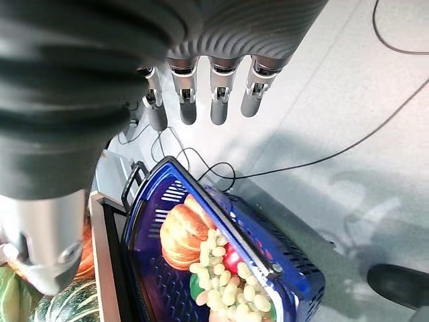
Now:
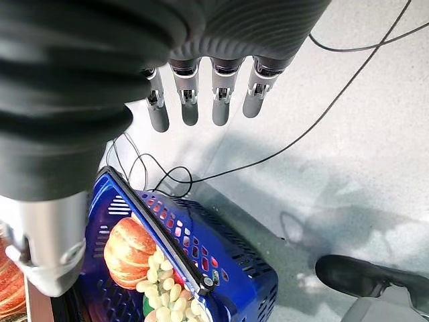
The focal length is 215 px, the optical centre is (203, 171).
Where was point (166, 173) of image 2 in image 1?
[209, 168]
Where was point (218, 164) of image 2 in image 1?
[265, 162]
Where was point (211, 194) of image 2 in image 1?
[255, 192]
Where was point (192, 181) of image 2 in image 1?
[235, 177]
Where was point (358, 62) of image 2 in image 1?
out of view
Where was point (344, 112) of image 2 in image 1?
[413, 117]
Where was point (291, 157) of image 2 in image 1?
[348, 161]
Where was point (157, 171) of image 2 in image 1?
[199, 165]
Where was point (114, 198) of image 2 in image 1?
[170, 186]
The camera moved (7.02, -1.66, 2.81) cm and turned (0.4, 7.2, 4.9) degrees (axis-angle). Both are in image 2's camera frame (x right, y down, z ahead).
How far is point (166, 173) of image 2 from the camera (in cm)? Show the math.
In image 1: (209, 168)
Lens distortion: small
Without the rotation = (209, 168) rotated by (-0.4, -7.2, -4.9) degrees = (182, 170)
Shift in x = 182 - 166 = 16 px
Pixels from centre = 182 - 203 = -21 px
Depth = (focal length · move right - pixels from centre · move ahead) / shift = (215 · 7.02 - (-21) · 2.81) / 16 = (1509.3 - (-59.01)) / 16 = 1568.31 / 16 = 98.0 cm
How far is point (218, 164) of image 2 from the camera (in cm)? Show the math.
In image 1: (265, 162)
Lens distortion: small
Without the rotation = (265, 162) rotated by (-0.4, -7.2, -4.9) degrees = (236, 160)
Shift in x = 236 - 218 = 18 px
Pixels from centre = 236 - 203 = 33 px
Depth = (focal length · move right - pixels from centre · move ahead) / shift = (215 · 7.02 - 33 · 2.81) / 18 = (1509.3 - 92.73) / 18 = 1416.57 / 18 = 78.7 cm
